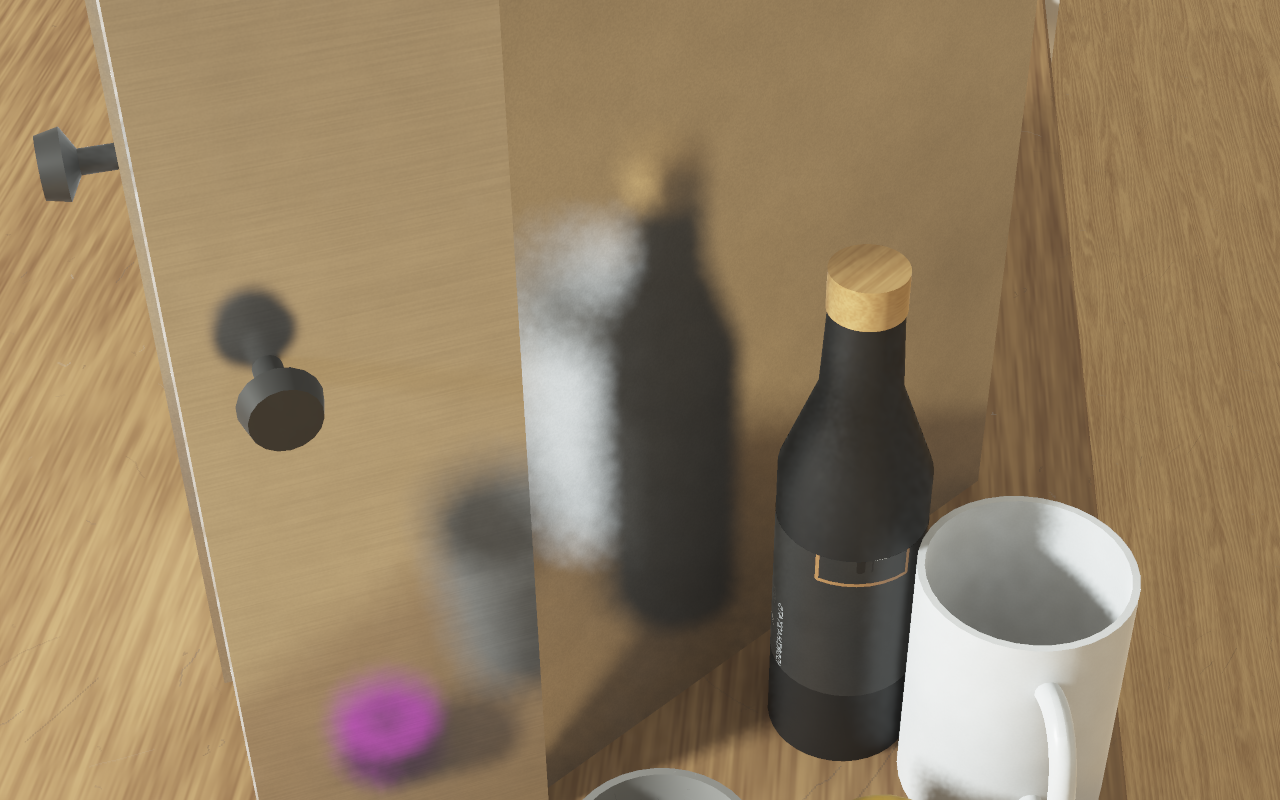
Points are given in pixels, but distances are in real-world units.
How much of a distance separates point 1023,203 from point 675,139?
50.8 centimetres

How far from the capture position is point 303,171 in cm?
62.1

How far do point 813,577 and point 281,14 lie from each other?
325 millimetres

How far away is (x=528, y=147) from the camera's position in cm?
66.1

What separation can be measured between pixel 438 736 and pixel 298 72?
297 mm

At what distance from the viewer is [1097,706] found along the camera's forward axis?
2.577ft

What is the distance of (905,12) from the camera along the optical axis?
77.1 cm

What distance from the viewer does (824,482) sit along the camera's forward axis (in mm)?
773

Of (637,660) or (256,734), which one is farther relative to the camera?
(637,660)

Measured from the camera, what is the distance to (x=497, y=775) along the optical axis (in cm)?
82.0

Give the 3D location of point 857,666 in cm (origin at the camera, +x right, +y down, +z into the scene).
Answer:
(8.7, 10.6, 82.5)

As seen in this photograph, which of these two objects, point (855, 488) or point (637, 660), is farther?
point (637, 660)

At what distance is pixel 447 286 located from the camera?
66.5cm

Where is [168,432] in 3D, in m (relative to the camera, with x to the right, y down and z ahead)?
(-0.234, 0.016, 1.029)

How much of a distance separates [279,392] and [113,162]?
16.7 cm

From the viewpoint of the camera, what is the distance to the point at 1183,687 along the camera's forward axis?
67.61 inches

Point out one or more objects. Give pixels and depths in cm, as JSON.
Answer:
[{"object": "bottle", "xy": [850, 523], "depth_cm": 77.6}]

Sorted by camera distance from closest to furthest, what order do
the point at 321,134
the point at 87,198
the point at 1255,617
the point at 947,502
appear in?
the point at 321,134
the point at 947,502
the point at 87,198
the point at 1255,617
